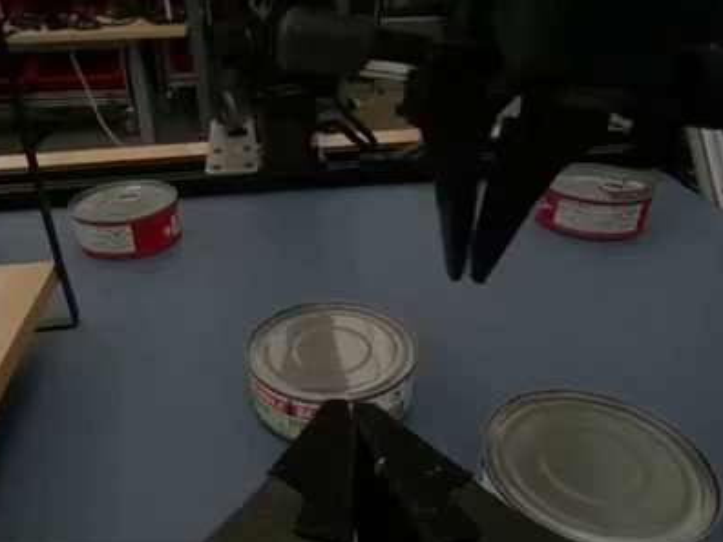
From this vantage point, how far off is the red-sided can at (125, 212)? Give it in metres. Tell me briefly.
Looking through the camera, the red-sided can at (125, 212) is about 0.448 m away.
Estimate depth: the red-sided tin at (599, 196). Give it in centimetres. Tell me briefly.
Measured from the camera, the red-sided tin at (599, 196) is 44.8 cm away.
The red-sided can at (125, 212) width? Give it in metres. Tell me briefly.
The physical width of the red-sided can at (125, 212) comes out to 0.078 m.
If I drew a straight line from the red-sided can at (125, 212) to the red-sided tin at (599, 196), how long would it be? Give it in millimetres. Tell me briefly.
distance from the red-sided can at (125, 212) to the red-sided tin at (599, 196) is roughly 361 mm
